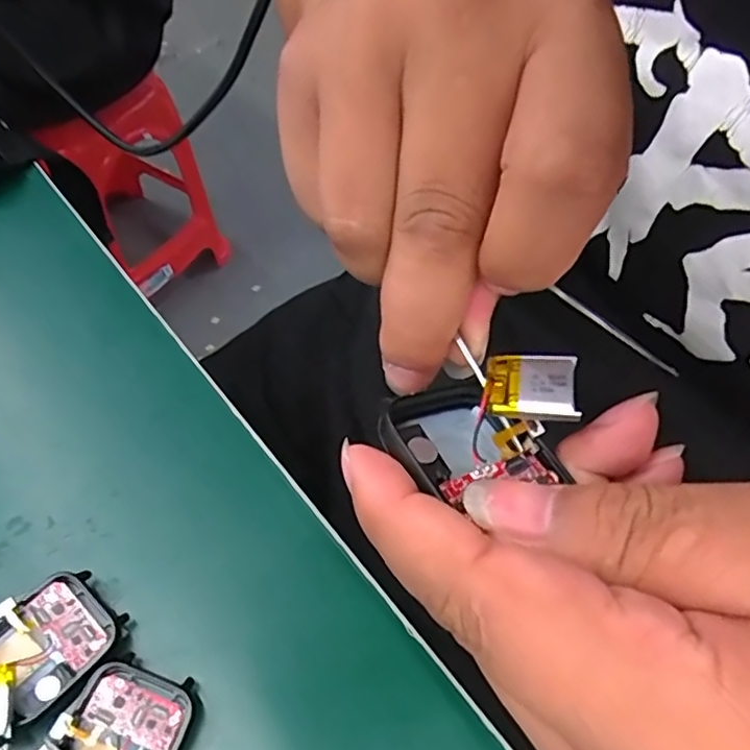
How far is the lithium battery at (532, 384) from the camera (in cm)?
15.1
